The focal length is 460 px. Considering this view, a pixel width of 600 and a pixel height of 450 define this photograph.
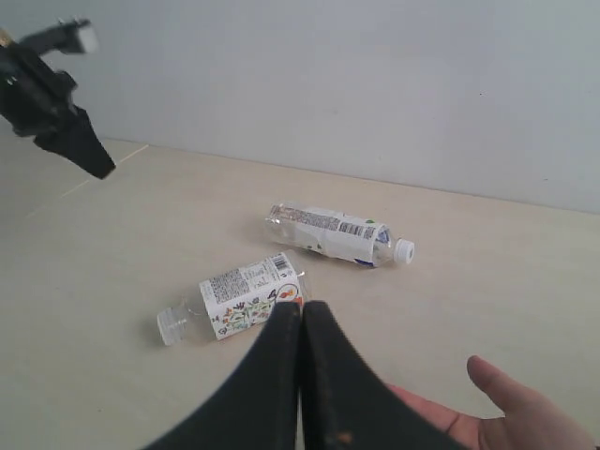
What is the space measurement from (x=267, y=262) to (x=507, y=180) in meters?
0.377

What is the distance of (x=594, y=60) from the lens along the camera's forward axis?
537mm

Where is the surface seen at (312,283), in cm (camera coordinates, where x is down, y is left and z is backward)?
(10.1, -1.9, -61.4)

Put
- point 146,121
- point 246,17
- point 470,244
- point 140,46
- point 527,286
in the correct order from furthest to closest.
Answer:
point 146,121, point 140,46, point 246,17, point 470,244, point 527,286

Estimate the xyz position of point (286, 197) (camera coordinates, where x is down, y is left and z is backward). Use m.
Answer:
(-0.018, 0.021, -0.805)

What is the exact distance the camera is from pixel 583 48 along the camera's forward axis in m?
0.536

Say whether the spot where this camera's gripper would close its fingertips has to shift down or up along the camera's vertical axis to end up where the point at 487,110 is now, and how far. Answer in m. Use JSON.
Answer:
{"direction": "up", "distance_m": 0.167}

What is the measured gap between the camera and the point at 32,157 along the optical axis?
1149 millimetres

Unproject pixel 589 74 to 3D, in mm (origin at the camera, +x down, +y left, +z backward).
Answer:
(-157, -342, -549)

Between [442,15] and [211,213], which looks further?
[211,213]

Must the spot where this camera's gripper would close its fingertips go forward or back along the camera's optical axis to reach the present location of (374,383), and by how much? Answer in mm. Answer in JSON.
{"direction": "back", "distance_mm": 41}

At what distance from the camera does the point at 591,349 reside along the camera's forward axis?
0.470 meters

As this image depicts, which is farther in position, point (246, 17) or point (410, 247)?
point (246, 17)

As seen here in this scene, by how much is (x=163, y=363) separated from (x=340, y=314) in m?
0.216

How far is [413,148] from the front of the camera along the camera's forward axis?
0.731 m

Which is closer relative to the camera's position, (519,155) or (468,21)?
(468,21)

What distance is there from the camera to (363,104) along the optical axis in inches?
28.80

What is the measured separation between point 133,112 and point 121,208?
0.294 meters

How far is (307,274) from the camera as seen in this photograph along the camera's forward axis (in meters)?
0.631

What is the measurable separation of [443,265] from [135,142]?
81.2cm

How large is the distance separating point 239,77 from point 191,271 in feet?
1.198

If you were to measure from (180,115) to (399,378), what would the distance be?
714 millimetres

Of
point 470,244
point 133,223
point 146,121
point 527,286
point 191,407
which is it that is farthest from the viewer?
point 146,121

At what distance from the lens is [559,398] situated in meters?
0.433

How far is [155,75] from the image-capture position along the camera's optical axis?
0.943m

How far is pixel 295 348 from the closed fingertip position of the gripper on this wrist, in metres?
0.028

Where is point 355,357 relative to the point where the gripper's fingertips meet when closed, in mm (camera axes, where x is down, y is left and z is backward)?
(-5, -9, 32)
